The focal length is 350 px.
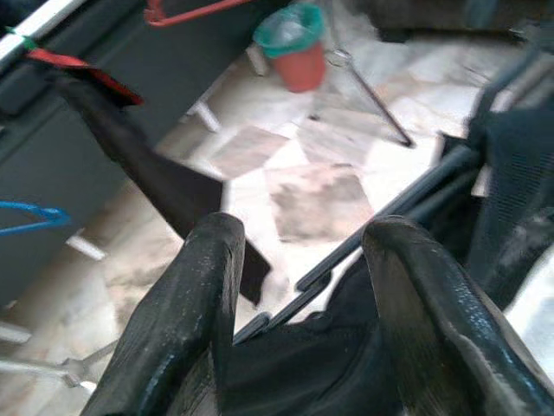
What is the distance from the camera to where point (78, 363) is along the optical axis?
847mm

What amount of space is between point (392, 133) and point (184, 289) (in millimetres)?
1210

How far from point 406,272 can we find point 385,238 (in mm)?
15

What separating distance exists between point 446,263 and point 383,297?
0.02m

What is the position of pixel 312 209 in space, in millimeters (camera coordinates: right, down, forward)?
(99, 4, 1123)

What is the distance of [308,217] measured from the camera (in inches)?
43.79

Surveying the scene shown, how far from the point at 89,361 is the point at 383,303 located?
1037 millimetres

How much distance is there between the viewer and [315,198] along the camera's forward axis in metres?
1.14

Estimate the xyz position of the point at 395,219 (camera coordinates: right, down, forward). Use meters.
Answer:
(0.031, 0.003, 0.095)

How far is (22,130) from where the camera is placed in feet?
3.11

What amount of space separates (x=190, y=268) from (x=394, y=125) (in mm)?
1134

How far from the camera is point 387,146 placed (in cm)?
115.3

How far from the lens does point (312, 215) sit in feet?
3.65

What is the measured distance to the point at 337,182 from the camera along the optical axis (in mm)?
1143

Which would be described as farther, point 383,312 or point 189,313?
point 383,312

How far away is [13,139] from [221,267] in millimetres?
1144

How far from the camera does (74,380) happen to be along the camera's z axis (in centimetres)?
82.5

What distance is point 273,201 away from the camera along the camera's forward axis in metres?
1.19

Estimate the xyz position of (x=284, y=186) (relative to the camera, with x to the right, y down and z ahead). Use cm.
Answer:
(1.1, -7.3, 120.5)
